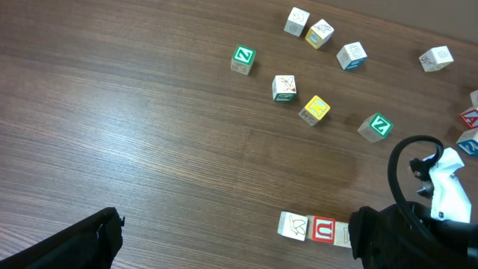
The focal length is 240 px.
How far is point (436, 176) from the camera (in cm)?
25.3
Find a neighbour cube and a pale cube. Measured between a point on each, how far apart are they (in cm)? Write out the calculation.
Neighbour cube: at (437, 58), depth: about 40.5 cm
Pale cube: at (297, 18), depth: about 40.7 cm
Difference across the image: about 24.6 cm
Depth difference = 40.7 - 40.5 = 0.2 cm
Straight-line distance = sqrt(difference across the image^2 + depth difference^2) = sqrt(24.6^2 + 0.2^2) = 24.6 cm
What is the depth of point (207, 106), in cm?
38.1
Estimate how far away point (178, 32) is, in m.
0.42
